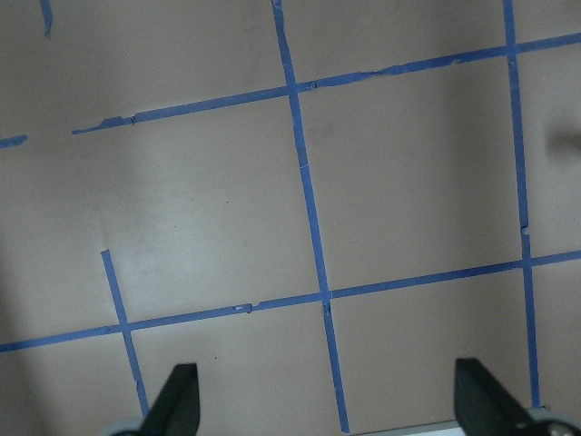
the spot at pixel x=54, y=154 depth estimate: 47.4 cm.
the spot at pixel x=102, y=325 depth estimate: 51.2 cm.
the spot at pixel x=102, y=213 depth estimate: 48.6 cm.
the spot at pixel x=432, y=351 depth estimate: 51.6 cm.
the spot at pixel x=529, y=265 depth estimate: 49.4 cm.
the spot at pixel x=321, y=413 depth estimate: 53.4 cm.
